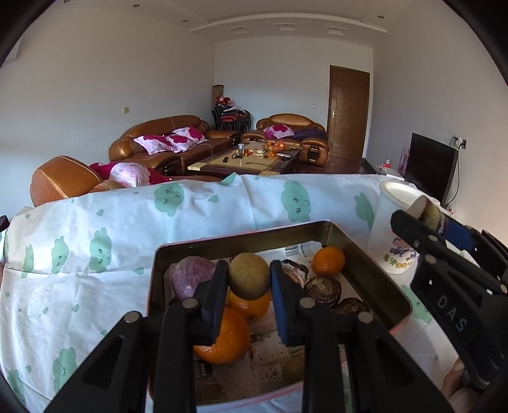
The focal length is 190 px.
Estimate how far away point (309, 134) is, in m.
3.143
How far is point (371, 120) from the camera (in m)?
3.120
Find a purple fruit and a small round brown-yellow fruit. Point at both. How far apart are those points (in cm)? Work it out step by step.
Purple fruit: at (191, 271), depth ≈ 14.6 cm
Small round brown-yellow fruit: at (249, 271), depth ≈ 10.5 cm
Gap in the image plane ≈ 4.8 cm
Depth gap = 14.6 − 10.5 = 4.1 cm
Total distance = √(gap in the image plane² + depth gap²) = √(4.8² + 4.1²) = 6.3 cm
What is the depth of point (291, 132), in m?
3.184
